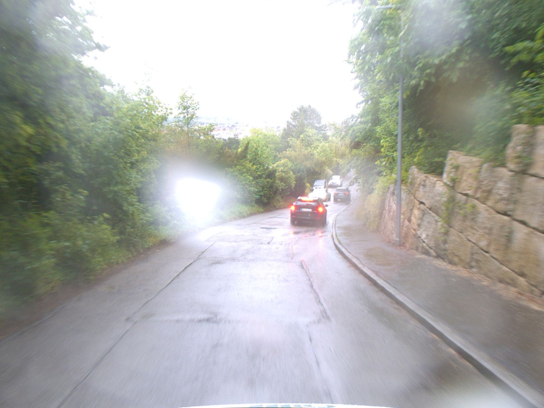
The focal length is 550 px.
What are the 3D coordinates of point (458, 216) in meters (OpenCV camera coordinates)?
(3.75, 0.24, 11.10)

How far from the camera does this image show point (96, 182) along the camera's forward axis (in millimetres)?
12383

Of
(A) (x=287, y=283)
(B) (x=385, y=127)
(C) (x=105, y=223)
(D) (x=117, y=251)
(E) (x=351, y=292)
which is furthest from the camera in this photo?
(B) (x=385, y=127)

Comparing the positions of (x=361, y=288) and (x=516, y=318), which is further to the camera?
(x=361, y=288)

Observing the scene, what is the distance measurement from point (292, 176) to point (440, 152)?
40.3m

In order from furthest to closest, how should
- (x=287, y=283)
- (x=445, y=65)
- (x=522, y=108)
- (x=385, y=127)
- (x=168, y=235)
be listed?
1. (x=385, y=127)
2. (x=168, y=235)
3. (x=445, y=65)
4. (x=287, y=283)
5. (x=522, y=108)

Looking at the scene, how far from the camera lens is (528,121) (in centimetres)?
822

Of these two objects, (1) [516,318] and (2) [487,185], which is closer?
(1) [516,318]

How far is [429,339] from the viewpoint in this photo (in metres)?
6.09

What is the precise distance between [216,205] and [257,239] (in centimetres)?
923

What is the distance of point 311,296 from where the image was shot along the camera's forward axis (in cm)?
880

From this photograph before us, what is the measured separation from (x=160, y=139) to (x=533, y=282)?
51.8 ft

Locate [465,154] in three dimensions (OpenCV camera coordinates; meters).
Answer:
(3.99, -0.97, 11.39)

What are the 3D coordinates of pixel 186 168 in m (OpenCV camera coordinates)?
(-3.73, -1.46, 23.98)

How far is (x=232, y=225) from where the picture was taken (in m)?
26.8

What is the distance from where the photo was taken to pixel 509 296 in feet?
24.6

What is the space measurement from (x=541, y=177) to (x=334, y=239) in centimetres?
1350

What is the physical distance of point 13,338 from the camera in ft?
19.5

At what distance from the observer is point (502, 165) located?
9292mm

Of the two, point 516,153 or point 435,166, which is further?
point 435,166

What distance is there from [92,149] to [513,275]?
9.36m

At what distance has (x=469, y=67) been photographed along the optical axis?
44.9 feet

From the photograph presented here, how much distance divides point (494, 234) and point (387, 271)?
2.04m
